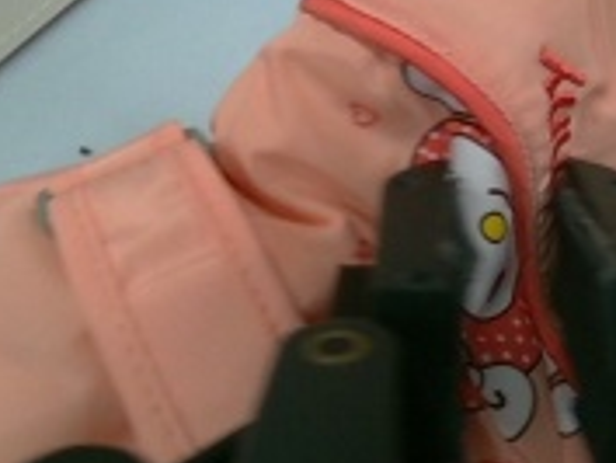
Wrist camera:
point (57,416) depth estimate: 10.3cm
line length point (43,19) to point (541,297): 13.2cm
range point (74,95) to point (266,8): 4.5cm
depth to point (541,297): 9.8cm
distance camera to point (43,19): 17.8cm
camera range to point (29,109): 17.4cm
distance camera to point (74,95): 17.1cm
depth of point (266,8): 16.3cm
